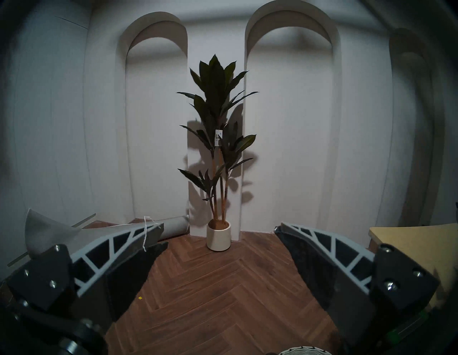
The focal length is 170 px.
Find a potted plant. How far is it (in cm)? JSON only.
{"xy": [217, 82], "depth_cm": 112.4}
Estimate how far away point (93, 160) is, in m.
1.77
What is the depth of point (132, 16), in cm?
136.5
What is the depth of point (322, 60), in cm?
138.1
